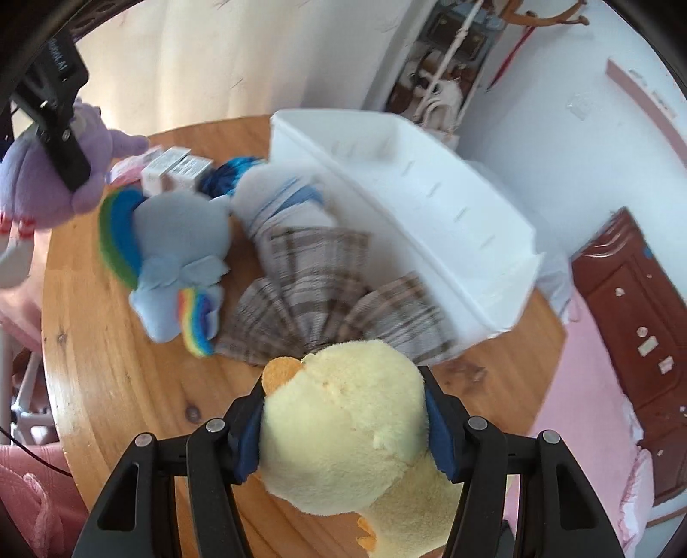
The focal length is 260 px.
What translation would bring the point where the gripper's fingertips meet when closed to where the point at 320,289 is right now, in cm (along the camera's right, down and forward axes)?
(-1.8, -4.5, 4.1)

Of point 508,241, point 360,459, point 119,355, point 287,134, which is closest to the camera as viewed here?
point 360,459

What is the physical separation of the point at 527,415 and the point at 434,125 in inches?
31.91

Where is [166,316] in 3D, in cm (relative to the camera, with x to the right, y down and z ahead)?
(-12.2, 1.0, 15.1)

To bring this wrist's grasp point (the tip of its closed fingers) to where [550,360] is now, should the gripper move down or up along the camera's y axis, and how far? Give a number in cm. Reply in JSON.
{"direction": "down", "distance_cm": 5.3}

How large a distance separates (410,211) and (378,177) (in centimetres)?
7.7

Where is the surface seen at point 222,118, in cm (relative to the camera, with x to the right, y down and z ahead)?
(-25.6, -37.8, 41.0)

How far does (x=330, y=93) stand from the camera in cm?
47.0

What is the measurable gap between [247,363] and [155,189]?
0.224 meters

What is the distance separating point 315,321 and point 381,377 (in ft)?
0.272

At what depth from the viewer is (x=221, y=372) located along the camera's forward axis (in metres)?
0.178

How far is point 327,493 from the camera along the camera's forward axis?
2.92 inches

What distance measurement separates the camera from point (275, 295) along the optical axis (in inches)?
6.90

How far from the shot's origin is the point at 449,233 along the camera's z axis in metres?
0.362

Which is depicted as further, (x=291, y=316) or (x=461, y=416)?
(x=291, y=316)

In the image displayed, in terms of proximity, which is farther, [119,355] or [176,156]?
[176,156]

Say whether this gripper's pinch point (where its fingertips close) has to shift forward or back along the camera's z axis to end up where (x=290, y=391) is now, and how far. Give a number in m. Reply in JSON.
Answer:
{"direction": "back", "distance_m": 0.040}

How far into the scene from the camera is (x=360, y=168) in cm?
37.2

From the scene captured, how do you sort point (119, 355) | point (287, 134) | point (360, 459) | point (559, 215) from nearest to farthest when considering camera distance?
point (360, 459)
point (119, 355)
point (287, 134)
point (559, 215)

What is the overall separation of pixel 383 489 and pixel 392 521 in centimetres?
1.9

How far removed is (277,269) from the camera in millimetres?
175

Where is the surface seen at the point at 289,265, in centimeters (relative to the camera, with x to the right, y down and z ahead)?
(-3.8, -2.4, 17.4)

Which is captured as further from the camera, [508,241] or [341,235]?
[508,241]

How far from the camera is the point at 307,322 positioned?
0.168m

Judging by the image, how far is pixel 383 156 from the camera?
1.301 feet

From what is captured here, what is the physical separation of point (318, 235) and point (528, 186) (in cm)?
102.8

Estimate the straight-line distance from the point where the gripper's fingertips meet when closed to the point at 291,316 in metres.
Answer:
0.062
